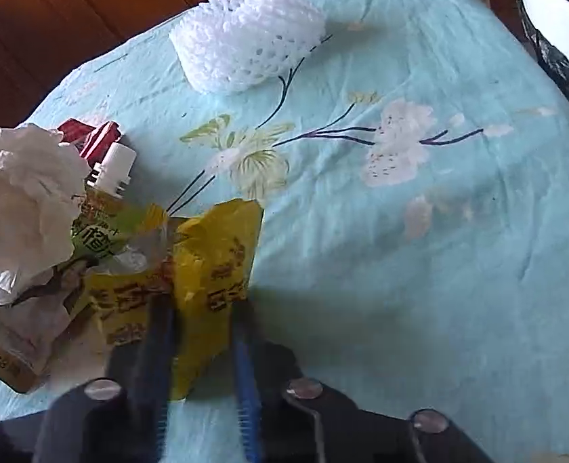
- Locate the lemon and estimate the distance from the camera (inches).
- There isn't a lemon in this view.
